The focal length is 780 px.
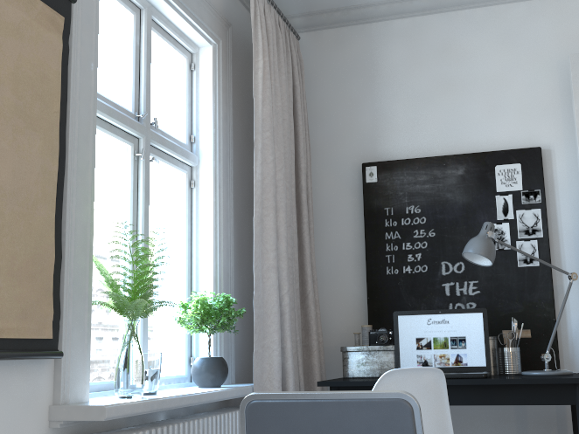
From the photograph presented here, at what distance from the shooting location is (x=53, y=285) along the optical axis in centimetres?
227

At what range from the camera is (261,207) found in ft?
11.5

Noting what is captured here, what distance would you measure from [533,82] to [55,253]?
284 centimetres

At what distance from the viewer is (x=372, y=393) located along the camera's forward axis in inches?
68.4

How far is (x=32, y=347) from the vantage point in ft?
7.08

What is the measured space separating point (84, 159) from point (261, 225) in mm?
1156

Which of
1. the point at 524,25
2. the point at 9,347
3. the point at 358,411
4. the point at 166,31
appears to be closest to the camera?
the point at 358,411

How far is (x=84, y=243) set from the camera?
2473mm

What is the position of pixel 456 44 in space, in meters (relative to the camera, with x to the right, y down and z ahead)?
(0.93, -0.96, 4.28)

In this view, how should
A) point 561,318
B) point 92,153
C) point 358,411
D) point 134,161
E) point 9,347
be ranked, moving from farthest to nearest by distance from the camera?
point 561,318
point 134,161
point 92,153
point 9,347
point 358,411

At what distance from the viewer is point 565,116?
4048 millimetres

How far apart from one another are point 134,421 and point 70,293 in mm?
618

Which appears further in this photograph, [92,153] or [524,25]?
[524,25]

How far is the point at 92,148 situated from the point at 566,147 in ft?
8.40

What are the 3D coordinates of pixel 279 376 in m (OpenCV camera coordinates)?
(-0.04, 0.71, 3.48)

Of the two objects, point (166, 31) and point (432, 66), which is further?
point (432, 66)

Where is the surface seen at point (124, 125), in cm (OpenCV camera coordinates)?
(-63, -35, 298)

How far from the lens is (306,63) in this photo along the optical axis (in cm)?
453

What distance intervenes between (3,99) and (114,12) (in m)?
1.08

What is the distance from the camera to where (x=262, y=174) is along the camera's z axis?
362 cm

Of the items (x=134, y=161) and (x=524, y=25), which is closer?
(x=134, y=161)

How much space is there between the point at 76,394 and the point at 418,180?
236cm

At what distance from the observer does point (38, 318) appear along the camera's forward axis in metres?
2.18
